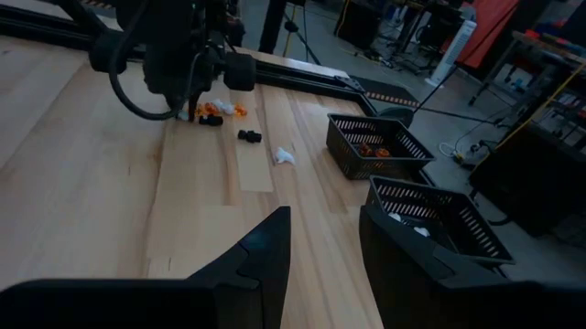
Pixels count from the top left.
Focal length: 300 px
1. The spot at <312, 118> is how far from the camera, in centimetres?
55.9 cm or so.
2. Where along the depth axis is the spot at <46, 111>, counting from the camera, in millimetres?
358 mm or so.
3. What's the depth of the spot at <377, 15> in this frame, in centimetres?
Depth: 405.8 cm.
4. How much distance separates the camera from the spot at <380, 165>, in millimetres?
The depth is 434 mm.
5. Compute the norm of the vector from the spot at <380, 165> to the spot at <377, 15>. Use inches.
Estimated: 168.9 in.
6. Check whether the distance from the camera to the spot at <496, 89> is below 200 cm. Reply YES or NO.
NO
